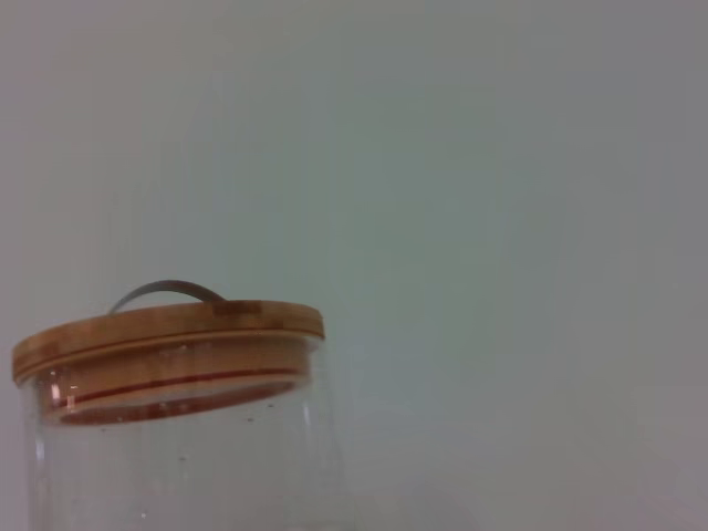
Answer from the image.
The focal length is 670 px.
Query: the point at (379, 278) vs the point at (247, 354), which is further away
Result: the point at (379, 278)
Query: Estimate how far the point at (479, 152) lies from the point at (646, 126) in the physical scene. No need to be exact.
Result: 10 centimetres
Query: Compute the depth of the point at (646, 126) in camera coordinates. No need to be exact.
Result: 40 centimetres
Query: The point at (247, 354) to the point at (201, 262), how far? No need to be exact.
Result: 13 centimetres
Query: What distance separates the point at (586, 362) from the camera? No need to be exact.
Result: 39 centimetres
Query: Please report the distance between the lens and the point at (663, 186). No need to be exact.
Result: 39 centimetres
